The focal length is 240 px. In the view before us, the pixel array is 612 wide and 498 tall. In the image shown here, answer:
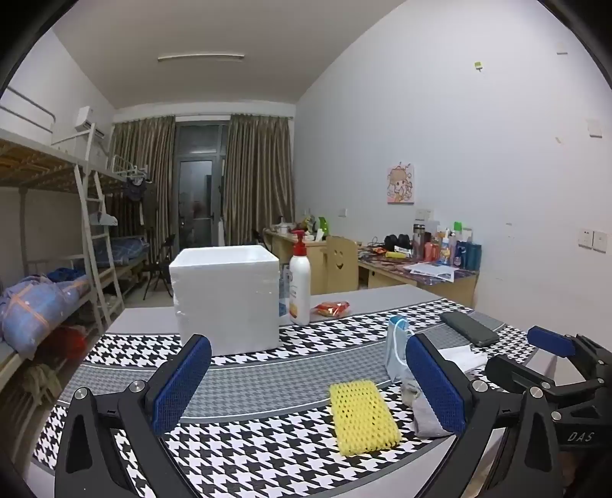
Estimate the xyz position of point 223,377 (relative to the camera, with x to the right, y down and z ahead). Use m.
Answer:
(-0.126, 0.164, 0.309)

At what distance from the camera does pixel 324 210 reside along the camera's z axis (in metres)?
2.912

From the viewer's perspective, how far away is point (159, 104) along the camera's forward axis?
2.744 metres

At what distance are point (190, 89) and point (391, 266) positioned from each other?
12.923 ft

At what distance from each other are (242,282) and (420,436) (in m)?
0.324

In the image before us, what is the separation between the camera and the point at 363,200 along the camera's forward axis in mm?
2137

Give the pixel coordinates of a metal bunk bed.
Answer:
[85, 213]

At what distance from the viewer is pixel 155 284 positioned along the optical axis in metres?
2.816

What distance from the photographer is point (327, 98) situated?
2.545 m

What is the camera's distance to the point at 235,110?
10.858 feet

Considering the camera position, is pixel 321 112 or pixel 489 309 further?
pixel 321 112

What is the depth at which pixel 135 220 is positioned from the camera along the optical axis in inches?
117.92

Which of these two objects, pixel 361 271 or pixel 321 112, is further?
pixel 321 112

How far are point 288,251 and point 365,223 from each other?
1.033 meters

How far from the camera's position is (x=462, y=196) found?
45.15 inches

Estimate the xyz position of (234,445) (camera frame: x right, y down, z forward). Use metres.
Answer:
(-0.078, 0.190, 0.189)

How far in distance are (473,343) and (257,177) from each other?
3.893m

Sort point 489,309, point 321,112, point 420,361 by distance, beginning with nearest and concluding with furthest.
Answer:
point 420,361
point 489,309
point 321,112
